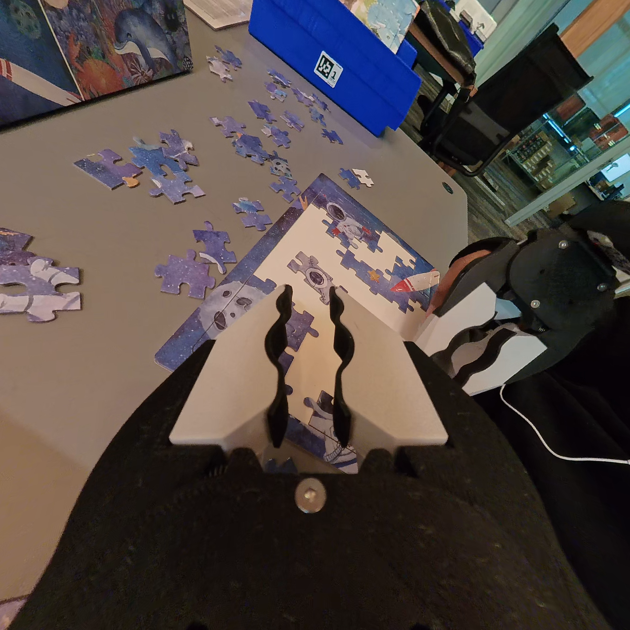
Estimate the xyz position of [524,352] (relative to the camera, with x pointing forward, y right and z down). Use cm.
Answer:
(19.8, 15.7, 2.8)

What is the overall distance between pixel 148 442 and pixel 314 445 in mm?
136

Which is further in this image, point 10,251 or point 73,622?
point 10,251

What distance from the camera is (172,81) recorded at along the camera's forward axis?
273 mm

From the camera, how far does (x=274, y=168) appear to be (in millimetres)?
294

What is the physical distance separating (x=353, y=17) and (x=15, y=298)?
52.3 cm

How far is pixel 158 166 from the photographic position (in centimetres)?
21.6

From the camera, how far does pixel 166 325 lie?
16.6cm

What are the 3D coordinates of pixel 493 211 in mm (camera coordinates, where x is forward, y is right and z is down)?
(3452, 2338, -1348)

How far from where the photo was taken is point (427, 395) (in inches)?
2.94

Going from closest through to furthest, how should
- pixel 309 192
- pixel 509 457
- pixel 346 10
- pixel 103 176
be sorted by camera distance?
pixel 509 457 → pixel 103 176 → pixel 309 192 → pixel 346 10

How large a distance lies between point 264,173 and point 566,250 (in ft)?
0.887

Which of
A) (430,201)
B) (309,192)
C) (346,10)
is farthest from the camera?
(430,201)

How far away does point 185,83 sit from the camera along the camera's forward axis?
0.929ft

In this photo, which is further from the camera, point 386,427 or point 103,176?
point 103,176

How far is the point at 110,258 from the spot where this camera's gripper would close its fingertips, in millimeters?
132

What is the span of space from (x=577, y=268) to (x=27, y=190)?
35.8cm

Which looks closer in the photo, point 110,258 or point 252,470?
point 252,470

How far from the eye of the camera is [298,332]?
0.700ft

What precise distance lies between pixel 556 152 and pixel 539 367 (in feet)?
21.438

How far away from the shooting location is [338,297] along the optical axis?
123 mm

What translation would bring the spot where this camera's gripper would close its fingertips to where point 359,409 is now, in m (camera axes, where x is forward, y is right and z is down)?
(-0.082, 0.012, 0.040)

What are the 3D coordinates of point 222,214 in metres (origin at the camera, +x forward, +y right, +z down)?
(0.231, -0.080, -0.088)

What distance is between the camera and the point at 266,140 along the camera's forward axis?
31.2cm

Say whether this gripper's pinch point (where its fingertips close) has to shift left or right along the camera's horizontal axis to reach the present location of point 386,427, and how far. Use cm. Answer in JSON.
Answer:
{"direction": "right", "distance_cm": 1.8}

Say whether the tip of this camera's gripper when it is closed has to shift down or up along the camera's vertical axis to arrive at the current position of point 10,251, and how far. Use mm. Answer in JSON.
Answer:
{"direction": "up", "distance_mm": 20}

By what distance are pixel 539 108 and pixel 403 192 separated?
1.801 m
